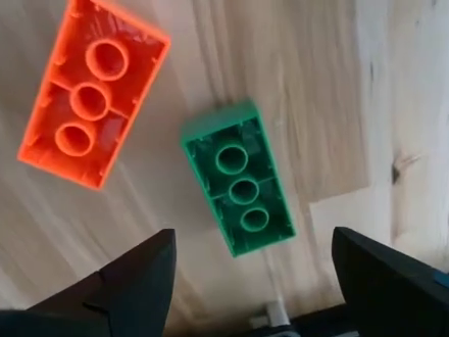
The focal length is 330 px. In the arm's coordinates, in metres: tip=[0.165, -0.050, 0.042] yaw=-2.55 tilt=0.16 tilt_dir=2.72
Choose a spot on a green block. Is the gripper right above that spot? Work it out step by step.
Green block: pixel (226, 146)
Spot straight below the gripper: (243, 186)
Gap right in the picture ≈ -0.007 m
Gap up in the picture ≈ 0.019 m
Picture right, in the arm's axes = (cos(yaw), sin(yaw)) = (cos(-2.55), sin(-2.55)) = (-0.830, -0.558)
Picture up, in the arm's axes = (-sin(yaw), cos(yaw)) = (0.558, -0.830)
Move = gap right · picture right + gap up · picture up = -0.007 · (-0.830, -0.558) + 0.019 · (0.558, -0.830) = (0.016, -0.012) m
Goal = tip + move = (0.165, -0.050) + (0.016, -0.012) = (0.181, -0.062) m
Distance to move = √(0.016² + (-0.012)²) = 0.02000 m
Lined up (within 0.02 m)? 0.02000 ≥ 0.02, so no
